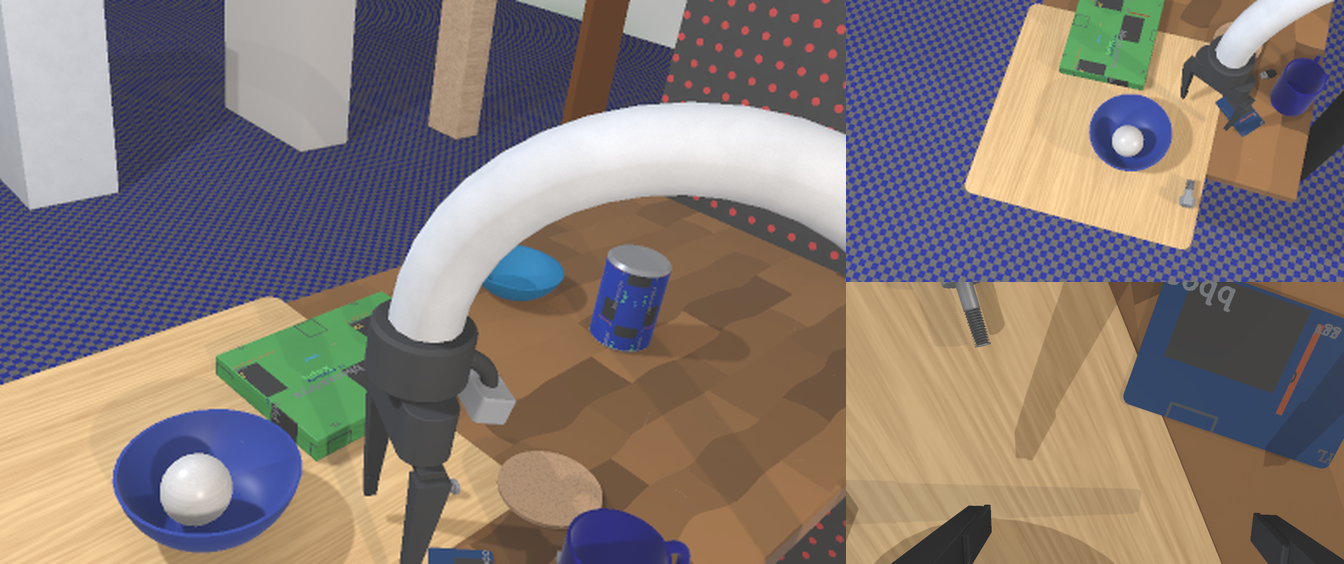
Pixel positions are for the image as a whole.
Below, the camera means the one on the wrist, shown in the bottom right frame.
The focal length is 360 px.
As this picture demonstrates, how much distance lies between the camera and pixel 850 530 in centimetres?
15.6

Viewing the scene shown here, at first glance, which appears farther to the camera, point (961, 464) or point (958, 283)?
point (961, 464)

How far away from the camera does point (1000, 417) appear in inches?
5.59

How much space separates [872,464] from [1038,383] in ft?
0.255

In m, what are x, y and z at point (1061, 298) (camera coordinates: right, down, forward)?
(-0.012, -0.045, 0.130)

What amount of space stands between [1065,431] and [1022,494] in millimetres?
33

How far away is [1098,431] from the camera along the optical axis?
142 mm

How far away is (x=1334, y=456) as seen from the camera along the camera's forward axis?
0.142 m

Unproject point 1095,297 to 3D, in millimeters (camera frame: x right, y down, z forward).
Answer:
(0, -45, 130)

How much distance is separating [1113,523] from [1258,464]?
6.4cm

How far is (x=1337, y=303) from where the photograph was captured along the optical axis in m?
0.128

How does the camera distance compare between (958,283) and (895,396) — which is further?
(895,396)

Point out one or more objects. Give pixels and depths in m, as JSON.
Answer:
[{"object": "card", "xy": [1245, 368], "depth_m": 0.133}, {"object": "bolt", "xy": [970, 310], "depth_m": 0.123}]

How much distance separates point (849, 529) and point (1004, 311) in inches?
4.60

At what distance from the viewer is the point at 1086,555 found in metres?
0.156

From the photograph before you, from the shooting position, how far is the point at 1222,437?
0.142 m

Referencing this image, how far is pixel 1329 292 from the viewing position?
12.8 centimetres
